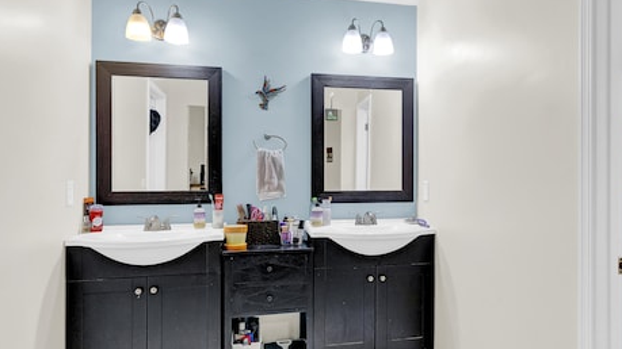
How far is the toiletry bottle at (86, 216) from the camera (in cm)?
252.9
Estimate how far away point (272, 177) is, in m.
2.867
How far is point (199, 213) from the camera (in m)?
2.682
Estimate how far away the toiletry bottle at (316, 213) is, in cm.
283.2
